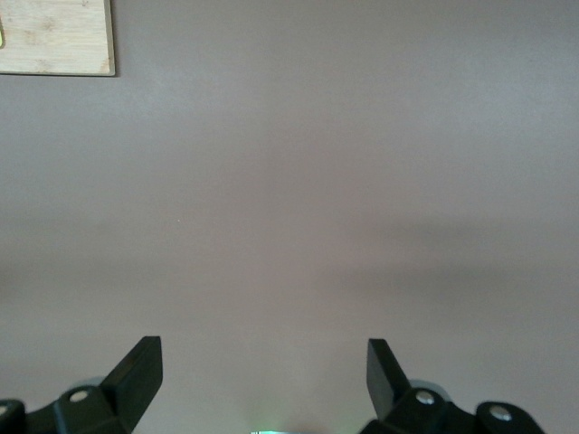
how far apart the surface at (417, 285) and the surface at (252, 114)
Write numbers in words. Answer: thirty-nine centimetres
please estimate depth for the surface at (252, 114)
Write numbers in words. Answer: fifty-four centimetres
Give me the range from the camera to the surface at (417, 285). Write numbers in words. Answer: fifty-nine centimetres
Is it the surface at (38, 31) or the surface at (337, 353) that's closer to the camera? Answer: the surface at (38, 31)
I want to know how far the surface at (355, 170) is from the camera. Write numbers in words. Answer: fifty-five centimetres
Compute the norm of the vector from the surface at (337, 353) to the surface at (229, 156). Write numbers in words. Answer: thirty-nine centimetres
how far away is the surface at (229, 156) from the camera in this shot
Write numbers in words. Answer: fifty-five centimetres
